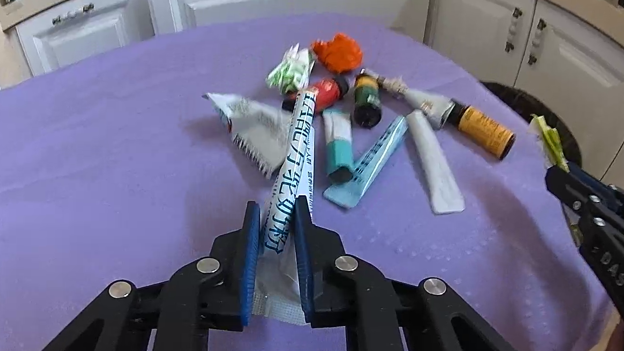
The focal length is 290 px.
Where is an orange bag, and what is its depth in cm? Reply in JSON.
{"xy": [338, 52], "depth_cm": 29.0}
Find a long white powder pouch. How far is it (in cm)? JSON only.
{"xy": [296, 151], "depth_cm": 13.7}
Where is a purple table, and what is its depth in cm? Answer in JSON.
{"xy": [84, 175], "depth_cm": 20.4}
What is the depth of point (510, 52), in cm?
52.7
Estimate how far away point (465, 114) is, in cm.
20.8
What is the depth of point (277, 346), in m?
0.109
